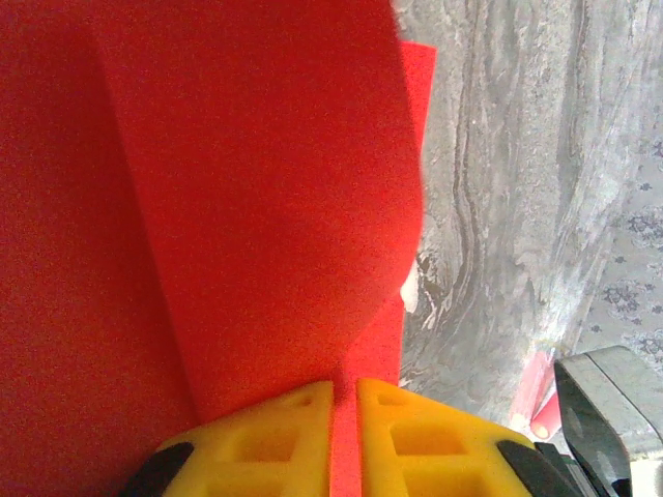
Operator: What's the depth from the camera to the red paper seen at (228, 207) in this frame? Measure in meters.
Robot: 0.064 meters
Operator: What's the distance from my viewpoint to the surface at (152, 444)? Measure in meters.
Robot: 0.063 meters
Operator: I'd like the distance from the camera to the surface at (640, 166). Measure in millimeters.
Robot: 576 millimeters
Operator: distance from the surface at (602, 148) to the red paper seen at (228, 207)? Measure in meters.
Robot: 0.322 meters
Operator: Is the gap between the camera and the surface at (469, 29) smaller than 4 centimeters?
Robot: No
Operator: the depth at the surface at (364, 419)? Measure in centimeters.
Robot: 7.1 centimeters
